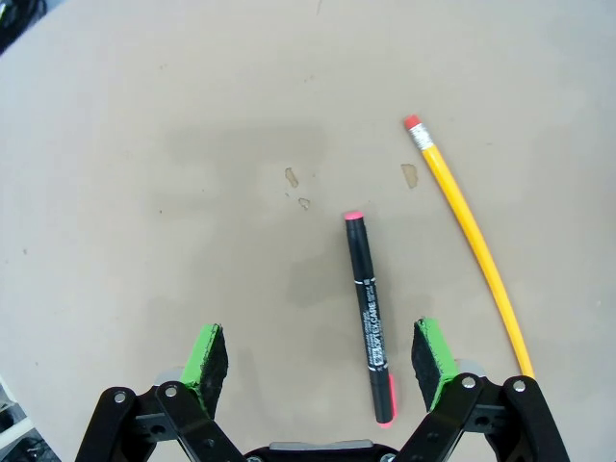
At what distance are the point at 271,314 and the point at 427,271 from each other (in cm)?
8.6

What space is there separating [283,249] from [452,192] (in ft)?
0.295

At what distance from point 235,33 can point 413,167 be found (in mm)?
114

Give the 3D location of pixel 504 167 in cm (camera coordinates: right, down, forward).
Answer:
(10.5, -3.6, 16.3)

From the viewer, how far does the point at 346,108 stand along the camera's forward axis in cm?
16.1

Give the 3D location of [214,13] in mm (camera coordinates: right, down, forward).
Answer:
(-49, -116, 153)

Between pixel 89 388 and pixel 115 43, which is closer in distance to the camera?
pixel 115 43

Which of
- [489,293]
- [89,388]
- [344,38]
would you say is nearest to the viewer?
[344,38]

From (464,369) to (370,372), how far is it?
86mm

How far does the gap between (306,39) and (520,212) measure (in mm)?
145

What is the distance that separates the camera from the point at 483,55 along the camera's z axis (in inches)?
5.98

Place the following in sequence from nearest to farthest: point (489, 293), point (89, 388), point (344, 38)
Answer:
point (344, 38) < point (489, 293) < point (89, 388)

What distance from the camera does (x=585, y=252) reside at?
170mm

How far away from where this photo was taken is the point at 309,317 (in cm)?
18.3

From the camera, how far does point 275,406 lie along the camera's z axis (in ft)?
0.645

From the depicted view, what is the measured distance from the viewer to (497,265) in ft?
0.570

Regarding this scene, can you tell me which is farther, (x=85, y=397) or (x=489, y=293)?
(x=85, y=397)

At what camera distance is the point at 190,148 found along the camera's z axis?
0.551ft

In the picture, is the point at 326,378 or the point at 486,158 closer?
the point at 486,158

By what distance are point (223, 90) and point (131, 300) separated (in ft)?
0.426

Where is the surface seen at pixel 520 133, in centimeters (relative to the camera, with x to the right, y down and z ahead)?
(11.5, -5.5, 15.9)

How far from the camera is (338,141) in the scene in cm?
16.5

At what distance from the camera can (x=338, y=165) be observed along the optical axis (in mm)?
167
